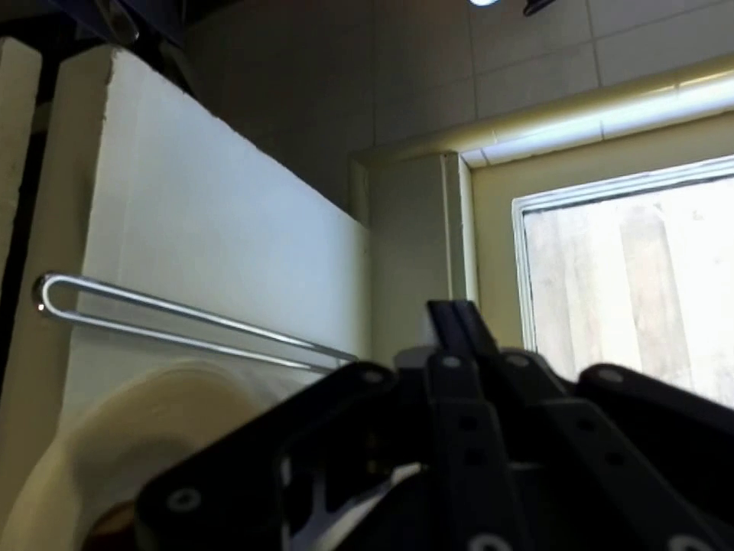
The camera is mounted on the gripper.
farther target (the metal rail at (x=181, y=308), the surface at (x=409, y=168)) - the surface at (x=409, y=168)
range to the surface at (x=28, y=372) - 25.6 cm
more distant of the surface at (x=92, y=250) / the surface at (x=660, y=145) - the surface at (x=660, y=145)
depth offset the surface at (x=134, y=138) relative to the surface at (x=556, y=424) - 20.1 cm
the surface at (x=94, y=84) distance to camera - 29.3 cm
